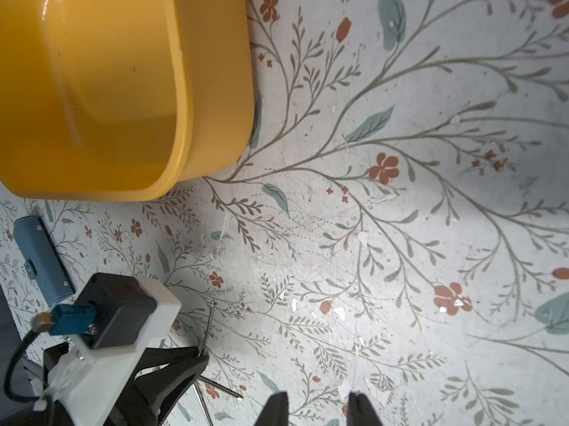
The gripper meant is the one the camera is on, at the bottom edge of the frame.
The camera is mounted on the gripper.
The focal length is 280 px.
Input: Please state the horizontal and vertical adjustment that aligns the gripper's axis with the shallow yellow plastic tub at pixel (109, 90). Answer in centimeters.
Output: 17.8 centimetres to the left, then 9.2 centimetres up
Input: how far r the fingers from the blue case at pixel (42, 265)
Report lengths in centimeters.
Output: 44.2 centimetres
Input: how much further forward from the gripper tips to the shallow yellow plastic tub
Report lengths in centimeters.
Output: 20.1 centimetres
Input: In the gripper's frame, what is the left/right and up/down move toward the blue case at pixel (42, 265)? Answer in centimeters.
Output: 35.6 centimetres to the left, then 9.2 centimetres down
